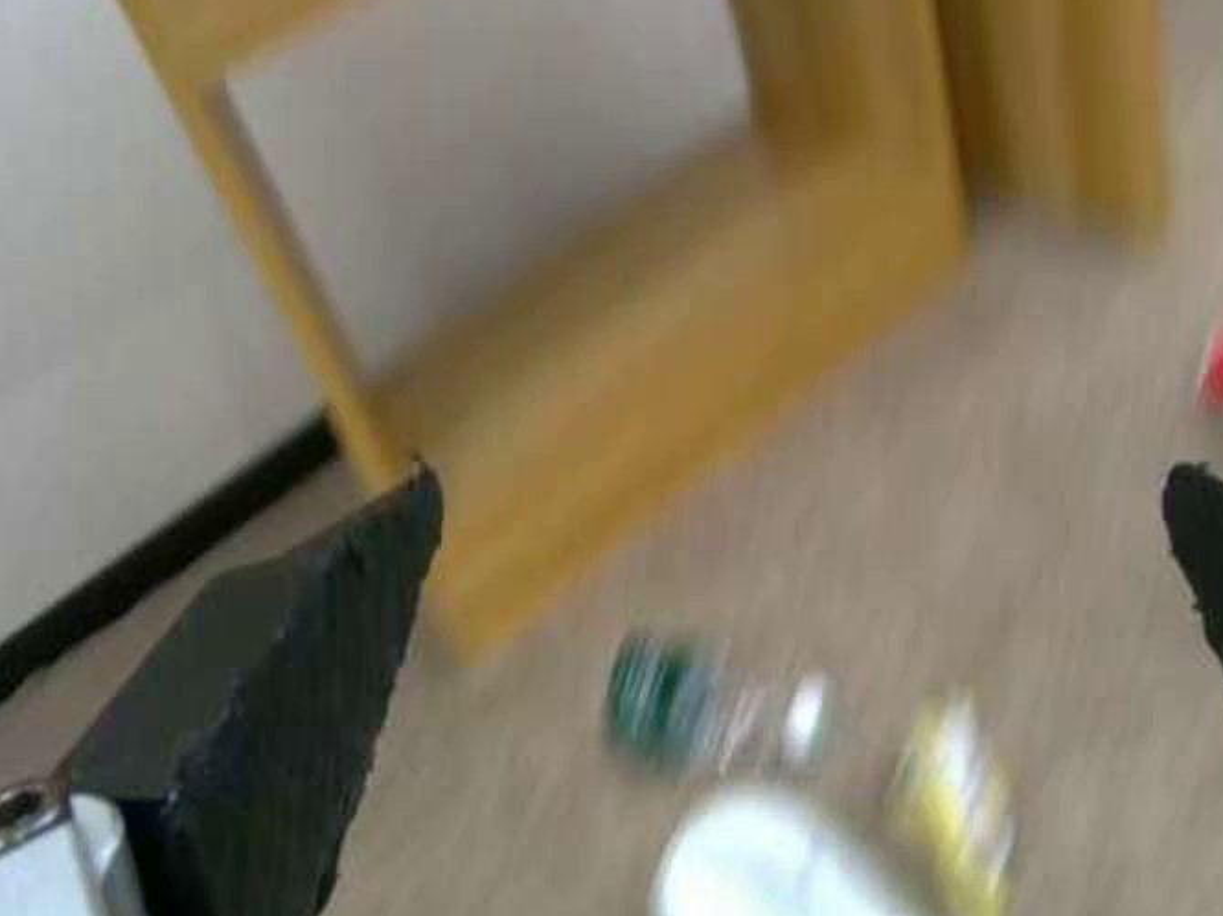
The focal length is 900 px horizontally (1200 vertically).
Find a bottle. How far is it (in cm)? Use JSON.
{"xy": [681, 710], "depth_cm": 59.3}
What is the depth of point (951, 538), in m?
0.659
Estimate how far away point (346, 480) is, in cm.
109.6
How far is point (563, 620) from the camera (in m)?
0.764
